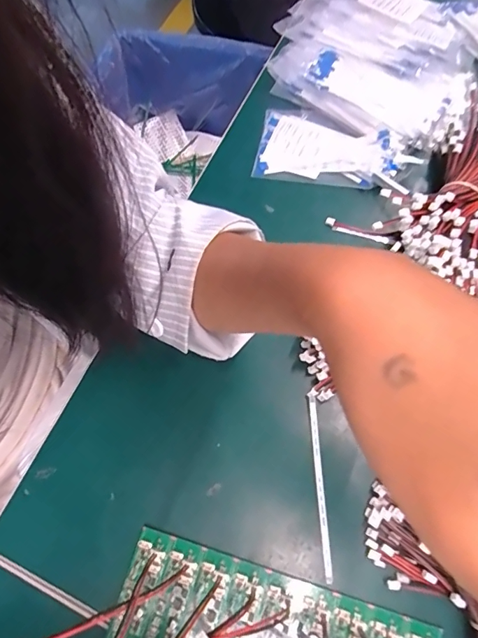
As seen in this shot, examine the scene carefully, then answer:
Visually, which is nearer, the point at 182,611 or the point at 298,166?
the point at 182,611

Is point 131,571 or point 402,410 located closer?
point 402,410

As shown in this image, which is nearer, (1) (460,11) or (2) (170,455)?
(2) (170,455)

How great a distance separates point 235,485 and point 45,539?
13.6 centimetres

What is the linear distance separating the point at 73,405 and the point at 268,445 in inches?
5.83

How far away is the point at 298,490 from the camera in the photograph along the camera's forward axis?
1.003 ft

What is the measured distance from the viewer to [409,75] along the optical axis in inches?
16.15

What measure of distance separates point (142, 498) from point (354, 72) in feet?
1.366

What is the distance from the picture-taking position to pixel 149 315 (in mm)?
266

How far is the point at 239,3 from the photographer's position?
30.98 inches

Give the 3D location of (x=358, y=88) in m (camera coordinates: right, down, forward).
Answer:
(0.113, -0.216, 0.404)

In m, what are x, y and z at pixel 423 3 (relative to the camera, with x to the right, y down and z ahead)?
(0.197, -0.338, 0.460)

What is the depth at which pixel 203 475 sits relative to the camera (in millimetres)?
309

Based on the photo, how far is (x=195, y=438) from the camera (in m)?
0.318

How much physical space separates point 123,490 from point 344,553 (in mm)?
157

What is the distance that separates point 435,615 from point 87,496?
0.240m

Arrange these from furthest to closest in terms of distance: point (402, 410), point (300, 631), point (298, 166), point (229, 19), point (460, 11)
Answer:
point (229, 19) → point (460, 11) → point (298, 166) → point (300, 631) → point (402, 410)

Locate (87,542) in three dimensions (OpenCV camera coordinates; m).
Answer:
(-0.105, 0.154, 0.296)

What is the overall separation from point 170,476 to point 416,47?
462 mm

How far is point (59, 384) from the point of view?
1.356ft

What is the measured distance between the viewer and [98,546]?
0.294 metres

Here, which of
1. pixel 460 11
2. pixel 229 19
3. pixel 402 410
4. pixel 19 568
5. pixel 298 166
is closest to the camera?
pixel 402 410

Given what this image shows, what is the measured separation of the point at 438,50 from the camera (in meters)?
0.429
